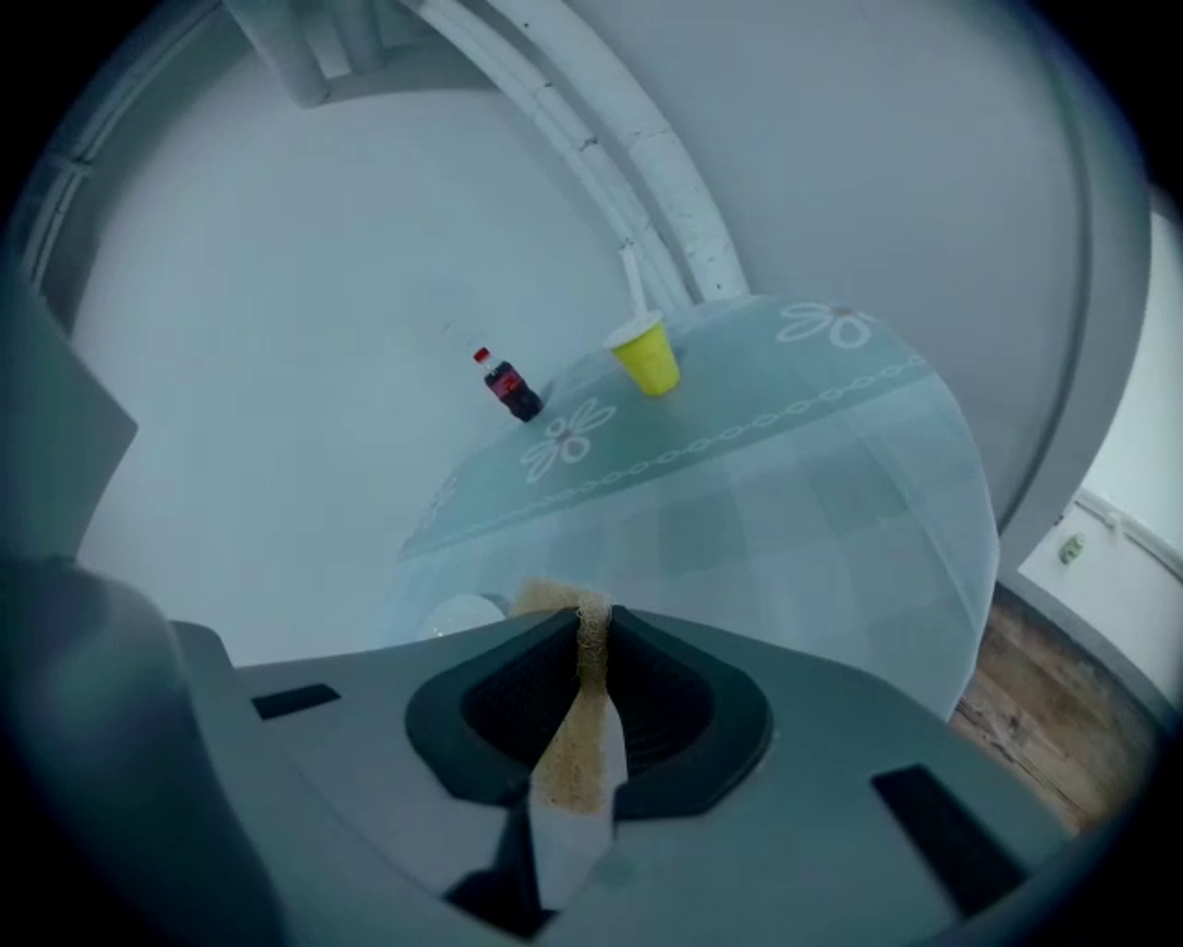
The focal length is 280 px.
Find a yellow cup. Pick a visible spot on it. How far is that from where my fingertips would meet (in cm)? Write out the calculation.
Where the fingertips would meet: pixel (576, 604), depth ~ 10.7 cm
Yellow cup: pixel (638, 343), depth ~ 26.4 cm
Forward = object depth - fingertip depth = 26.4 - 10.7 = 15.7 cm
Right of the fingertips ~ 5.2 cm
Down from the fingertips ~ -18.3 cm
Straight-line distance = sqrt(forward**2 + right**2 + down**2) = sqrt(15.7**2 + 5.2**2 + (-18.3)**2) = 24.7 cm
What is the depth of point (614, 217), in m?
0.46
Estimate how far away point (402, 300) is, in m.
0.62
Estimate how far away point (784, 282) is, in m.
0.46
